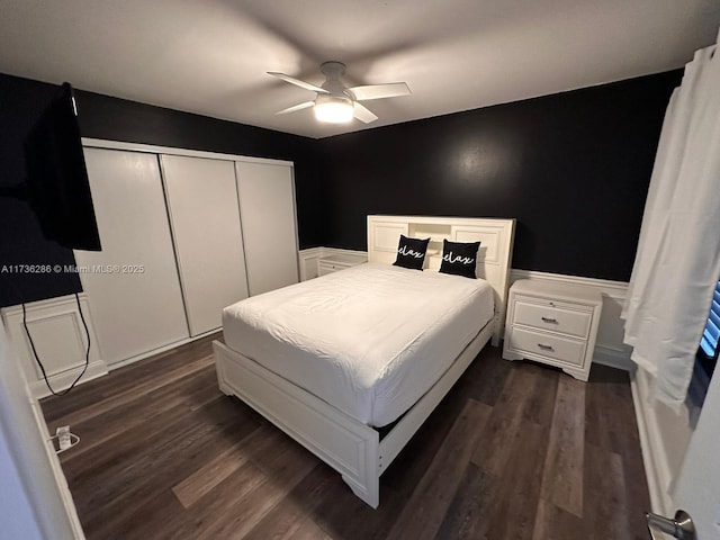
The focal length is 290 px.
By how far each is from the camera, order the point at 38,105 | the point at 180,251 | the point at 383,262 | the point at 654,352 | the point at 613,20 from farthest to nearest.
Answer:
the point at 383,262
the point at 180,251
the point at 38,105
the point at 613,20
the point at 654,352

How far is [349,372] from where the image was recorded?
142cm

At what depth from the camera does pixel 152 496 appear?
151cm

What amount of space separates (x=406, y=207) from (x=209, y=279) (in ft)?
8.11

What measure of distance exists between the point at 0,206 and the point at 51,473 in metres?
2.48

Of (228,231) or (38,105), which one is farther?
(228,231)

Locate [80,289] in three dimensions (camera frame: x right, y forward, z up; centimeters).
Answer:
(-233, 242, -16)

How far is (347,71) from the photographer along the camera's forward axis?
6.75ft

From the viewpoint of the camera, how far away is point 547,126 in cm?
261

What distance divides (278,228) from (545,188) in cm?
308

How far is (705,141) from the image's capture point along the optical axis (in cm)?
118

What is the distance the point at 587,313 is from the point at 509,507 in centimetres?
159

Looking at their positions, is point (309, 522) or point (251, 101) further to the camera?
point (251, 101)

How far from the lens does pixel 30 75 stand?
6.70 ft

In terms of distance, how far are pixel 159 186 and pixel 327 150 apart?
2260mm

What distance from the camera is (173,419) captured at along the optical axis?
203 cm

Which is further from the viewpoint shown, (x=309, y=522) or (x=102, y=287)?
(x=102, y=287)

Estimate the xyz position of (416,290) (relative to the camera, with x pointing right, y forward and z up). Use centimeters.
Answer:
(47, 243, -17)

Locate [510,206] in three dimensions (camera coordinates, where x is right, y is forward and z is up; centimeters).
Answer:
(150, 291, 64)

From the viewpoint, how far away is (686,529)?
1.60ft

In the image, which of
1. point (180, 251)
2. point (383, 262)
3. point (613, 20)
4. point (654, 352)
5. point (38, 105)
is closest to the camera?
point (654, 352)

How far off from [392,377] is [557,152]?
2.55 metres

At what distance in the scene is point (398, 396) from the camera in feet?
4.77
